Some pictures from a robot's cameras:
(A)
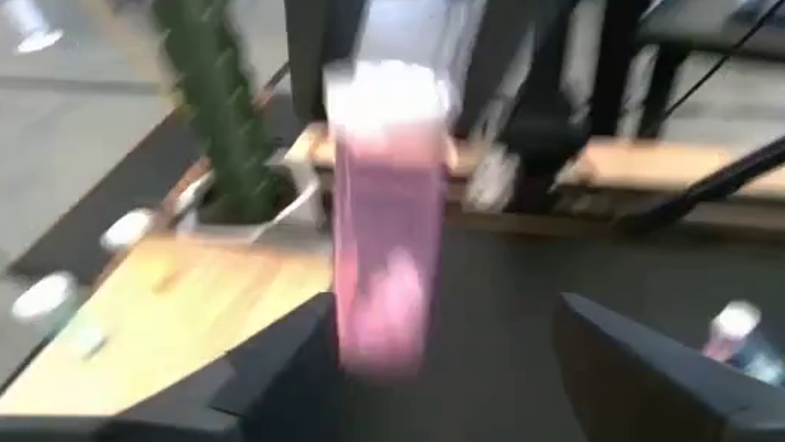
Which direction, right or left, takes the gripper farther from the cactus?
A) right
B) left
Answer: A
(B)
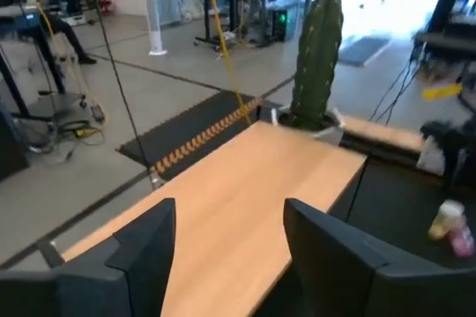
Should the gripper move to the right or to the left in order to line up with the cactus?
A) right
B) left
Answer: A
